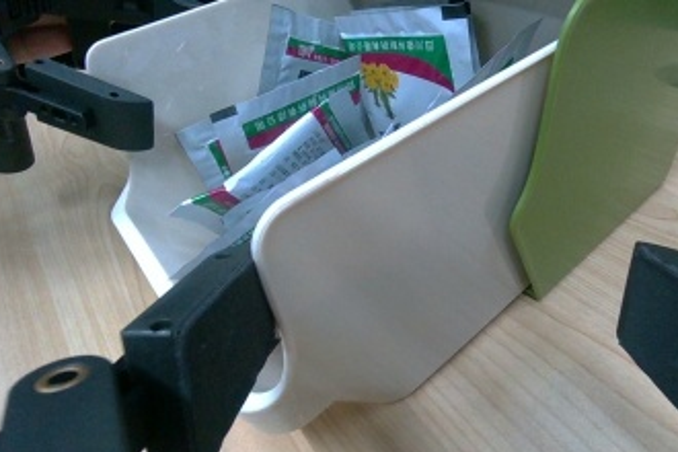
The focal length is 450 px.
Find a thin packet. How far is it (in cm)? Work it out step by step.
Pixel: (305, 42)
Edges: (267, 49), (340, 60)
Size in the image = sqrt((340 - 267)^2 + (60 - 49)^2) = 74 px
Real size: about 3.2 cm
Distance from the camera = focal length * real size / size in the image = 450 * 3.2 / 74 = 19.5 cm
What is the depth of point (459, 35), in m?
0.17
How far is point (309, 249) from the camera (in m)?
0.08
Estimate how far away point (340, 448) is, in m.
0.16
